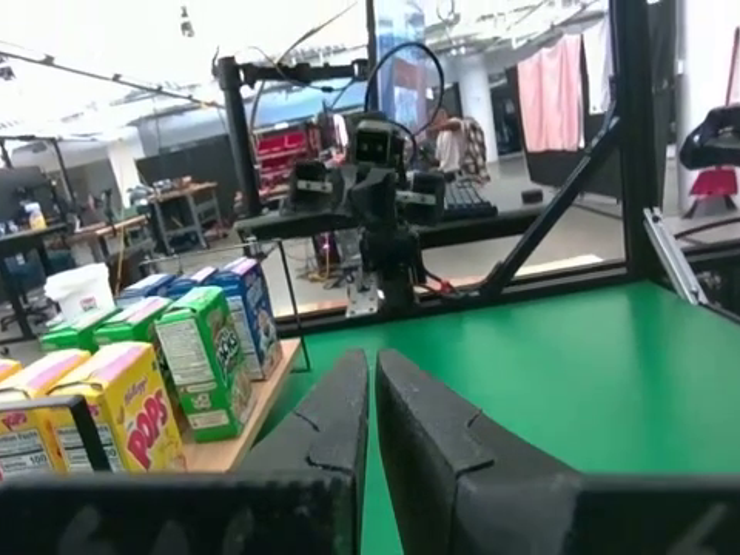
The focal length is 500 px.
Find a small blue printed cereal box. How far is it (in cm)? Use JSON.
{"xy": [239, 278], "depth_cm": 52.5}
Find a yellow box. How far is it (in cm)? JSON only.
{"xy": [116, 380], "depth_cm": 30.9}
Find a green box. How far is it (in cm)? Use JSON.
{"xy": [71, 333], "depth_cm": 43.8}
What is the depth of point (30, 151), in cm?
482.6
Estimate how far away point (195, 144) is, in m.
5.001
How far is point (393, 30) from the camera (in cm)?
118.8
